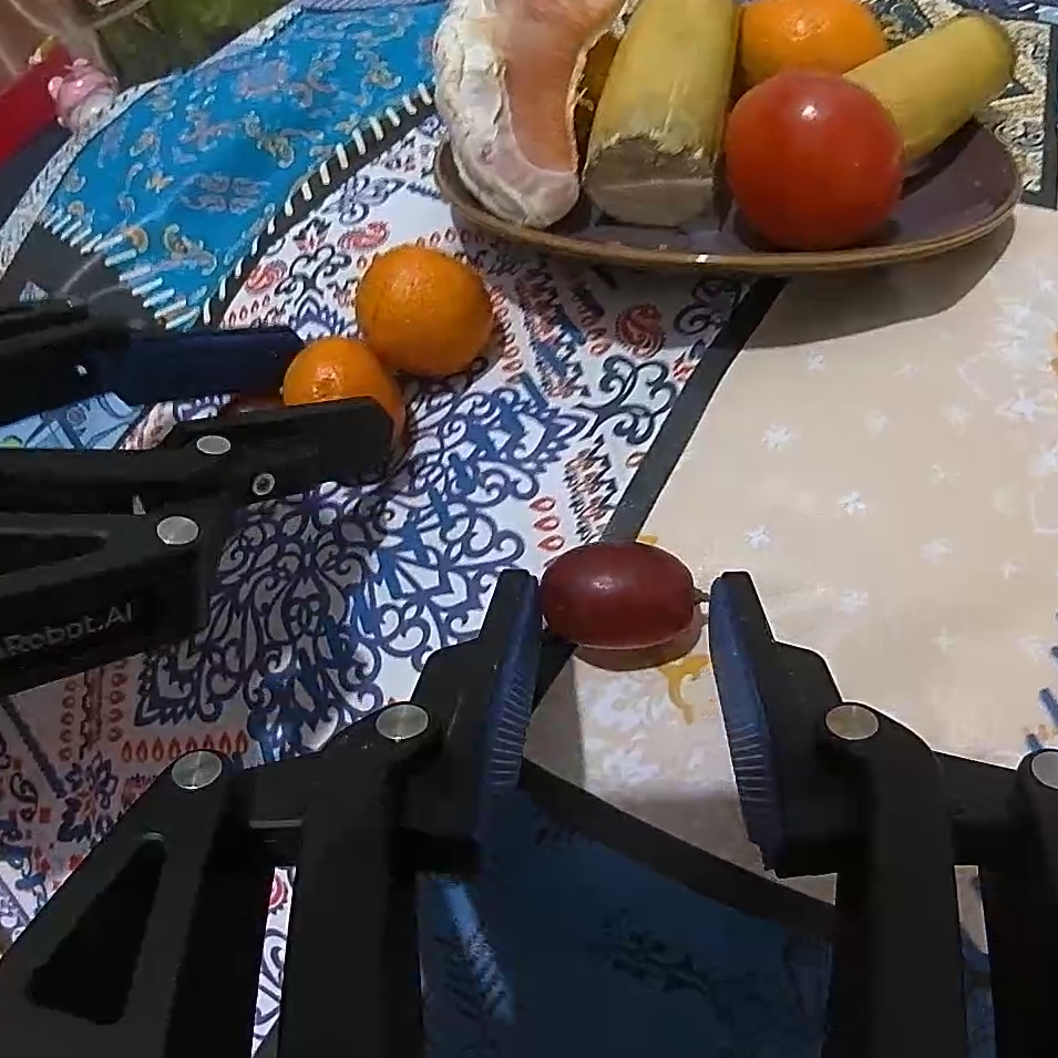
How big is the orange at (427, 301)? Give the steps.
Physical size ≈ 3.1 cm
Edges: (404, 371), (443, 254)
Size in pixels = √((443 - 404)² + (371 - 254)²) = 123 px
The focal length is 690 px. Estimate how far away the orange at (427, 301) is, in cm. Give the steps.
Distance = focal length · physical size / size in pixels = 690 · 3.1 / 123 = 17.4 cm
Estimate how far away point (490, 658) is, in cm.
9.1
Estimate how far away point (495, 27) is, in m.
0.17
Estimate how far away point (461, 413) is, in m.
0.17
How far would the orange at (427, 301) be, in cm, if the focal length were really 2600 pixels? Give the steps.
Distance = focal length · physical size / size in pixels = 2600 · 3.1 / 123 = 65.5 cm
